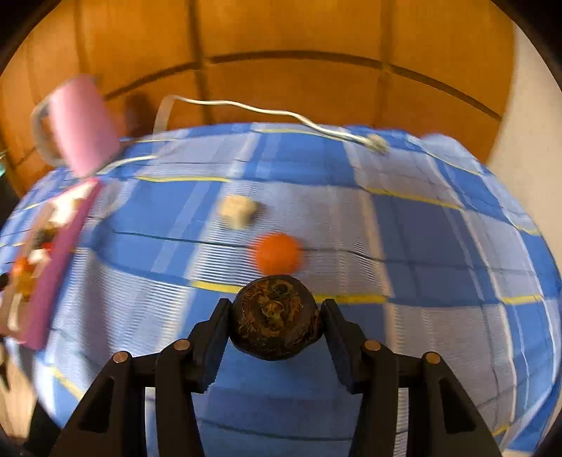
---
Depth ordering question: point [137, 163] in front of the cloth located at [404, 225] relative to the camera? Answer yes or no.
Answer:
No.
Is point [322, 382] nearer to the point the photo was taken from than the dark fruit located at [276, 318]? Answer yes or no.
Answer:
No.
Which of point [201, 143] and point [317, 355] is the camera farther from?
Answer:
Looking at point [201, 143] and point [317, 355], the one further back is point [201, 143].
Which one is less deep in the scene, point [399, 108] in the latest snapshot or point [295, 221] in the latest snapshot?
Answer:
Of point [399, 108] in the latest snapshot and point [295, 221] in the latest snapshot, the lower depth value goes to point [295, 221] in the latest snapshot.
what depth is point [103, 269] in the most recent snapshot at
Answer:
The depth at point [103, 269] in the most recent snapshot is 17.7 centimetres.
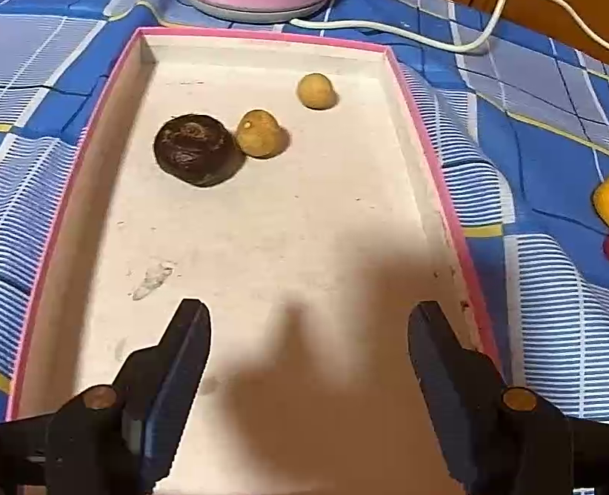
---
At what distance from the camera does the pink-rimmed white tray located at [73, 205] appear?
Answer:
The pink-rimmed white tray located at [73, 205] is at a depth of 19.5 centimetres.
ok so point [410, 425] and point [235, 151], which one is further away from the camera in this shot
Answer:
Between point [235, 151] and point [410, 425], the one that lies farther from the camera is point [235, 151].
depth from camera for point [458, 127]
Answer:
Point [458, 127] appears at a camera distance of 28.5 centimetres.
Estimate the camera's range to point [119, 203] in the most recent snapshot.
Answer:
The distance between the lens and point [119, 203] in the most recent snapshot is 22.4 centimetres.
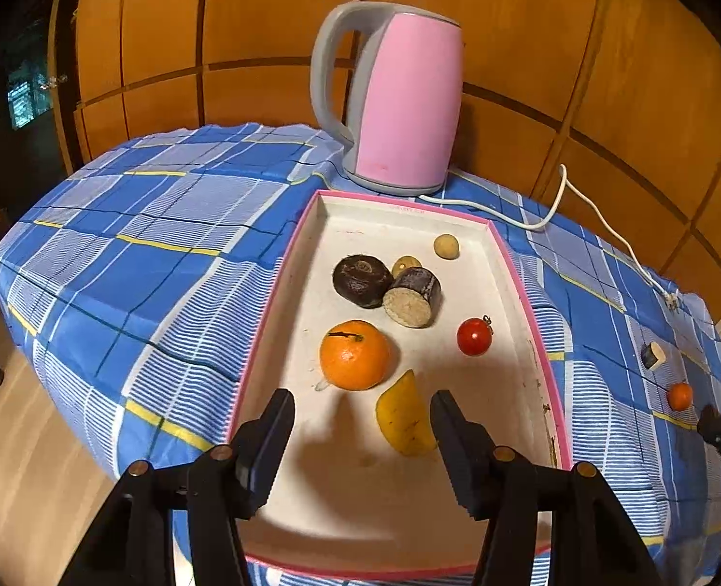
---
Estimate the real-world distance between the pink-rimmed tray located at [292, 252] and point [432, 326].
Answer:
Taking depth into account, the pink-rimmed tray located at [292, 252] and point [432, 326] are 11.8 centimetres apart.
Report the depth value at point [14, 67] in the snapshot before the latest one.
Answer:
The camera is separated from point [14, 67] in the snapshot before the latest one by 28.6 centimetres.
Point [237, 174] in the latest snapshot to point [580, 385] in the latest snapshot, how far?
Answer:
distance from point [237, 174] in the latest snapshot to point [580, 385] in the latest snapshot is roughly 45.3 centimetres
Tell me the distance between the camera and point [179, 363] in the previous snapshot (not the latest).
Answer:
The distance between the lens and point [179, 363] in the previous snapshot (not the latest) is 9.2 centimetres.
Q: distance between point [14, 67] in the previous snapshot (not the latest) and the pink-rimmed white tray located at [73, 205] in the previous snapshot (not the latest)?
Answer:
The Euclidean distance from point [14, 67] in the previous snapshot (not the latest) to the pink-rimmed white tray located at [73, 205] in the previous snapshot (not the latest) measures 19.2 centimetres.
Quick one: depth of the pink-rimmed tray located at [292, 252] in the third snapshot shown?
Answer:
The depth of the pink-rimmed tray located at [292, 252] in the third snapshot shown is 21.9 centimetres.
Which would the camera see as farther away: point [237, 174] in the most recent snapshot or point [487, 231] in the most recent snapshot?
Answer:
Of point [237, 174] in the most recent snapshot and point [487, 231] in the most recent snapshot, the one with the larger depth is point [237, 174] in the most recent snapshot.
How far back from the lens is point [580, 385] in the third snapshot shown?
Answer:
The distance between the lens and point [580, 385] in the third snapshot shown is 17.9 centimetres.
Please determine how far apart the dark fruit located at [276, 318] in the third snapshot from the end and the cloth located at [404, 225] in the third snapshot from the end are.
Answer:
Going straight from the dark fruit located at [276, 318] in the third snapshot from the end to the cloth located at [404, 225] in the third snapshot from the end covers 20.0 centimetres.
